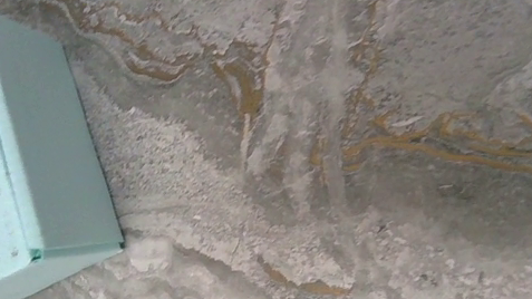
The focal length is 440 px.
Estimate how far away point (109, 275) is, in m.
0.20
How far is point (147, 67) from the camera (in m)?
0.19
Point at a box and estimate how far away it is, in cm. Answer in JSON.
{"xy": [41, 222], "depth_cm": 16.3}
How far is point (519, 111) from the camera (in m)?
0.14
